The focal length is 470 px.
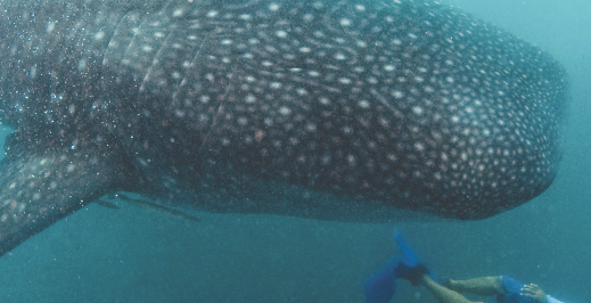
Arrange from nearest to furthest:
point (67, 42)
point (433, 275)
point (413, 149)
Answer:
point (413, 149), point (67, 42), point (433, 275)

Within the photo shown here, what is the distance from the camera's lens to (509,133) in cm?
277

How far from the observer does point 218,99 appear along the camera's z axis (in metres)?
2.79

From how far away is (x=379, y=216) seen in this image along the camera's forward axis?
3.36m

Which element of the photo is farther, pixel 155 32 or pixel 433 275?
pixel 433 275

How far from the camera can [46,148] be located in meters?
3.33

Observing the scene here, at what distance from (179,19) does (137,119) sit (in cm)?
73

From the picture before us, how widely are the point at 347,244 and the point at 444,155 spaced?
5137 millimetres

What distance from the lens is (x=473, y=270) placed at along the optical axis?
8.16 meters

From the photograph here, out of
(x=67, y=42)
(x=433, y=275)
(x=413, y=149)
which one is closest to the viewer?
(x=413, y=149)

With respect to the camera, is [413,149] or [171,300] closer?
[413,149]

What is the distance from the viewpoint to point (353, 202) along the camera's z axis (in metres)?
3.00

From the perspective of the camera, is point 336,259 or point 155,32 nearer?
point 155,32

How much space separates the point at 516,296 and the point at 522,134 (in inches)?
170

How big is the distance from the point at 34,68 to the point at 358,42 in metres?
2.45

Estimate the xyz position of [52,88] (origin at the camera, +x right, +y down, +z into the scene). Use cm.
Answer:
(-186, -48, 328)

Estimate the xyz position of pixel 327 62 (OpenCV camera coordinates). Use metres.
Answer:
(0.17, -0.54, 2.82)

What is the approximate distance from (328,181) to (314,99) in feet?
1.61

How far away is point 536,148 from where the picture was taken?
2851mm

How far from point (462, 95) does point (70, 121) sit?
103 inches

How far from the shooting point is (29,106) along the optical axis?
3415 mm

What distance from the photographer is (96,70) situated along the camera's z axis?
3.09 m

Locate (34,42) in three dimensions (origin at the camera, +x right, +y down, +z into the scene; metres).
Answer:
(-2.08, -0.87, 3.36)
